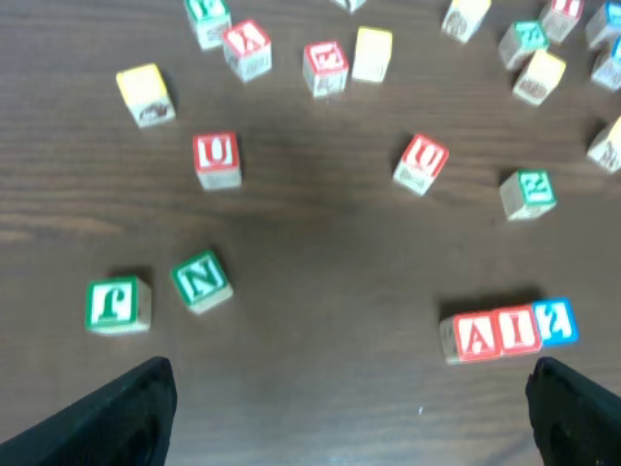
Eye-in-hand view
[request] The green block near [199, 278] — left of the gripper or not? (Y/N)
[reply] Y
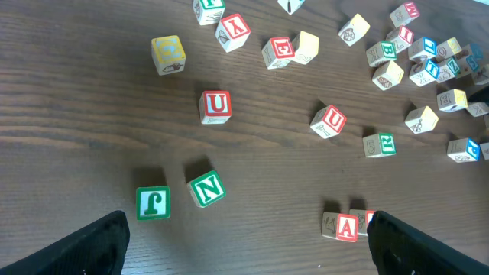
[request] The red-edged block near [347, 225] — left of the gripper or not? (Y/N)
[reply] N
